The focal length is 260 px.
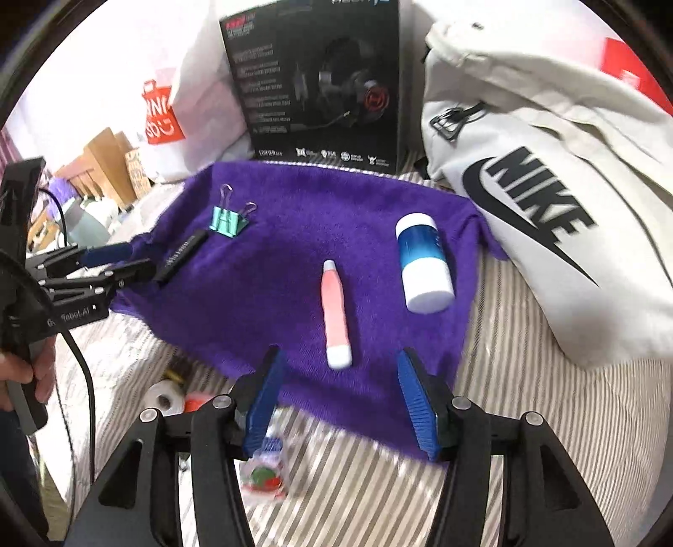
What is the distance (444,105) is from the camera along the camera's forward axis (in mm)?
198

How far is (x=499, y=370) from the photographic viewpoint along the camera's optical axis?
0.163 metres

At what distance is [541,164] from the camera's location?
128 mm

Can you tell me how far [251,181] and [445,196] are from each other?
217mm

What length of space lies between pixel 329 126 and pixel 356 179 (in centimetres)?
9.0

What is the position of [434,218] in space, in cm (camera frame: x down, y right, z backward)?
(-6.2, 8.5, -22.3)

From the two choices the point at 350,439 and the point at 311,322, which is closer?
the point at 350,439

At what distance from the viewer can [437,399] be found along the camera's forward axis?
0.077 metres

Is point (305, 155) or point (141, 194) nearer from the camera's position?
point (305, 155)

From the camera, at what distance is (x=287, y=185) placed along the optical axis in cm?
26.8

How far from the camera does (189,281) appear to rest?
8.95 inches

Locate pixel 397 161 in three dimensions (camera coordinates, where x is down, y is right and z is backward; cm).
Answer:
(-14.7, 6.5, -27.6)

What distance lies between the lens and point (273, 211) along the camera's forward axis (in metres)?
0.267

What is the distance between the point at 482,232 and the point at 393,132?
0.145 metres

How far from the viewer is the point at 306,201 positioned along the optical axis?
0.872 feet

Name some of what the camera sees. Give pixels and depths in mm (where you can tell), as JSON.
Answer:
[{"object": "pink tube", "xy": [335, 312], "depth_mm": 185}, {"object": "tape roll", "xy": [164, 398], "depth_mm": 143}, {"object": "bottle", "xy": [423, 263], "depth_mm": 174}, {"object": "small clear packet", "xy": [263, 473]}, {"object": "sheet", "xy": [379, 484], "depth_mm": 131}]

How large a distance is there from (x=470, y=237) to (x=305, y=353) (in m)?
0.158

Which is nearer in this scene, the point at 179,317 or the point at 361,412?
the point at 361,412
